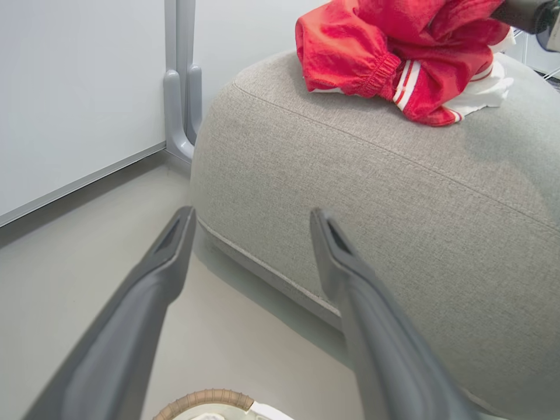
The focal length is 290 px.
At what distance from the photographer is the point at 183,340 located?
416 mm

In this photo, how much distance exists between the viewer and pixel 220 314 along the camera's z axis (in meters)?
0.462

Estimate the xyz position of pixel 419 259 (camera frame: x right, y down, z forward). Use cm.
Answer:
(13.8, 4.9, 29.7)

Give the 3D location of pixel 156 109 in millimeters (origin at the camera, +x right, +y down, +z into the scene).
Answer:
(-262, -216, 571)

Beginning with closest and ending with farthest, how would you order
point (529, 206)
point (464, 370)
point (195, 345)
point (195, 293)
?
point (529, 206) < point (464, 370) < point (195, 345) < point (195, 293)

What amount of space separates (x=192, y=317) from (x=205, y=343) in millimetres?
46

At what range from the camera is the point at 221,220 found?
0.406 meters

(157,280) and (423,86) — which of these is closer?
(157,280)

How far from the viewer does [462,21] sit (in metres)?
0.257

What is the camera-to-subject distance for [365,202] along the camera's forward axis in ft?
0.976

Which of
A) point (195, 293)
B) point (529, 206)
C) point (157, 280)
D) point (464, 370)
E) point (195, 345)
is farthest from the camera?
point (195, 293)

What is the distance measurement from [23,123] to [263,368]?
1.660 feet

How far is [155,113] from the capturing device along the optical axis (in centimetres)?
57.3

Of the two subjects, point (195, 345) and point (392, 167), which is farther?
point (195, 345)

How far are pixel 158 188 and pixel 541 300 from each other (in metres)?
0.637

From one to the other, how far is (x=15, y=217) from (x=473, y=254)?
63.2 centimetres

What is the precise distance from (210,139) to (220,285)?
266 millimetres

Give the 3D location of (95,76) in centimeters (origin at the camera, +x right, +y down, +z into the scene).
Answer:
(-30.2, -22.2, 42.1)

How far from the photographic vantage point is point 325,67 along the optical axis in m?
0.296

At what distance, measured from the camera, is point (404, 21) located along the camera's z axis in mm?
270

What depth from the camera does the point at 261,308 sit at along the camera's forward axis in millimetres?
490

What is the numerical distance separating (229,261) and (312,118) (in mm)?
331

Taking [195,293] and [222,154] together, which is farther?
[195,293]
